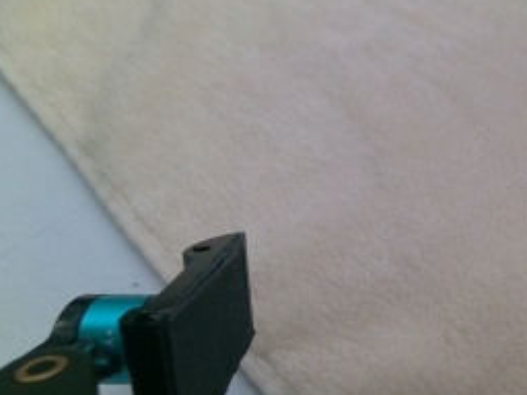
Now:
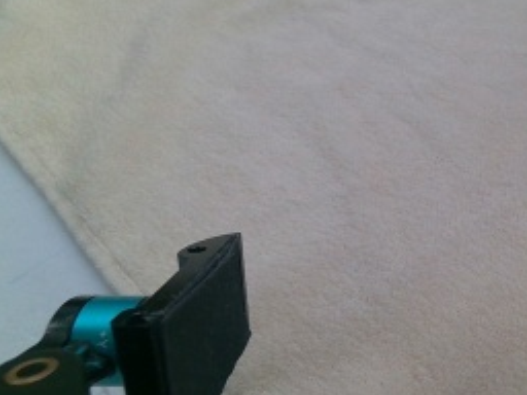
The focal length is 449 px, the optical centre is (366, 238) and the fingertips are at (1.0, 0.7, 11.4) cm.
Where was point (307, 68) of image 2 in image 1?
[333, 29]
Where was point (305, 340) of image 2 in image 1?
[334, 301]
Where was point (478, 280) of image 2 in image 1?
[513, 245]
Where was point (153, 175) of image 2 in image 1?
[175, 132]
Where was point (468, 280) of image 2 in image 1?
[502, 245]
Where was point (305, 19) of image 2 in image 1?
out of view
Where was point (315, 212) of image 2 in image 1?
[343, 173]
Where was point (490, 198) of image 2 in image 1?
[525, 163]
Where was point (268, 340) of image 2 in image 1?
[295, 300]
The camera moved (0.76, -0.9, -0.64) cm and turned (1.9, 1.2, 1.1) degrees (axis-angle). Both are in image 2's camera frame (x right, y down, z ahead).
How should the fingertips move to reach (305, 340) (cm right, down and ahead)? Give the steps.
Match in image 1: (334, 301)
Lens distortion: small
Corrected for the turn = (334, 301) rotated by (-1.9, -1.2, -1.1) degrees = (326, 317)
Disparity in y = 317 - 340 = -23 px
Pixels from centre = 317 - 238 = 79 px
Depth = (focal length * move down - pixels from centre * move ahead) / disparity = (449 * (-0.9) - 79 * (-0.64)) / (-23) = (-404.1 - (-50.56)) / (-23) = -353.54 / (-23) = 15.4 cm
Right of the camera = (x - centre x) * depth / focal length = (305 - 366) * 15.4 / 449 = -2.1 cm
Down from the camera = (y - centre y) * depth / focal length = (340 - 238) * 15.4 / 449 = 3.5 cm
From the fingertips = (right, down, depth) - fingertips = (-2.1, 3.5, 15.4) - (1.0, 0.7, 11.4) = (-3.1, 2.8, 4.0) cm
Is that point where the fingertips would close? no
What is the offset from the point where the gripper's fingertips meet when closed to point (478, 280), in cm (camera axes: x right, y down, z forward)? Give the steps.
Match in image 1: (513, 245)
Lens distortion: small
Corrected for the turn = (513, 245) rotated by (-1.9, -1.2, -1.1) degrees = (503, 257)
Disparity in x = 503 - 478 = 25 px
Pixels from centre = 503 - 366 = 137 px
Depth = (focal length * move right - pixels from centre * move ahead) / disparity = (449 * 0.76 - 137 * (-0.64)) / 25 = (341.24 - (-87.68)) / 25 = 428.92 / 25 = 17.2 cm
Right of the camera = (x - centre x) * depth / focal length = (478 - 366) * 17.2 / 449 = 4.3 cm
Down from the camera = (y - centre y) * depth / focal length = (280 - 238) * 17.2 / 449 = 1.6 cm
From the fingertips = (right, down, depth) - fingertips = (4.3, 1.6, 17.2) - (1.0, 0.7, 11.4) = (3.3, 0.9, 5.8) cm
Is that point where the fingertips would close? no
